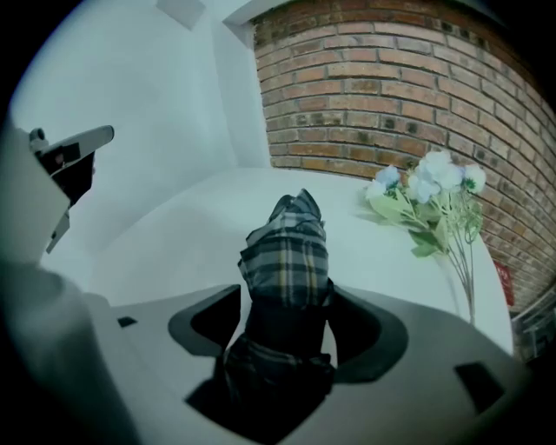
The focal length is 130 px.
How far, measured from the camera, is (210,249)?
6.93 inches

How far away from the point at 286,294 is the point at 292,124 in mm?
608

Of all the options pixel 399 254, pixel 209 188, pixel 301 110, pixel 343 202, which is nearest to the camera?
pixel 399 254

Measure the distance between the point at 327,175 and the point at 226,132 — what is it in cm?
47.3

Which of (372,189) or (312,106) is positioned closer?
(372,189)

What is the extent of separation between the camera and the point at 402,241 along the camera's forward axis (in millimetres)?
139

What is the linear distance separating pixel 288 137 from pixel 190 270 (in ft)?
1.961

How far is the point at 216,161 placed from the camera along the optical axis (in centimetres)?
53.9

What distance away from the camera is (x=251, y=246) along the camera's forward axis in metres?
0.098

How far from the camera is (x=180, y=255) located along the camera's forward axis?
0.173m

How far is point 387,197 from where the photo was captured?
0.134 m

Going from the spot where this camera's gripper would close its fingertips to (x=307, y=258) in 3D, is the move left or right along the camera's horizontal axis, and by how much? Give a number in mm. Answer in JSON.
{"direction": "right", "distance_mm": 27}

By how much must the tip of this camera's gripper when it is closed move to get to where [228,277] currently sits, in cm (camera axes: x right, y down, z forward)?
(-5.3, 1.2, 3.3)

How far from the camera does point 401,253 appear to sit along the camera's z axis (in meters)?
0.126

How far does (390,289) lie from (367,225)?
97 mm

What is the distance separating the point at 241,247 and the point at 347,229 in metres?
0.150

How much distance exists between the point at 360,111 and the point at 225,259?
56.5cm

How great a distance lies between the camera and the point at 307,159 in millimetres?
542

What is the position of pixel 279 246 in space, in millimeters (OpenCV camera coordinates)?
(-1, 18, 93)

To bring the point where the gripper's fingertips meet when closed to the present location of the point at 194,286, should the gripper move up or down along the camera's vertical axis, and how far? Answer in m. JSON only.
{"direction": "down", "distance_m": 0.025}

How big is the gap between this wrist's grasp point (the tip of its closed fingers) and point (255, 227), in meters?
0.110

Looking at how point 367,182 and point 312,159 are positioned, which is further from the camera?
point 312,159

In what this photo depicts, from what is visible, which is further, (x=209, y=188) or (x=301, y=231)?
(x=209, y=188)

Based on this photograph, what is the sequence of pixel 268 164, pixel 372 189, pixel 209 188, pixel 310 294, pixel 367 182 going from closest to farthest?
1. pixel 310 294
2. pixel 372 189
3. pixel 367 182
4. pixel 209 188
5. pixel 268 164

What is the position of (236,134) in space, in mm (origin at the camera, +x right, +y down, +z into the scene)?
(-186, -368, 475)

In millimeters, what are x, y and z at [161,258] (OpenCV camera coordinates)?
(-201, 62, 170)

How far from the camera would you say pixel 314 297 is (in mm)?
85
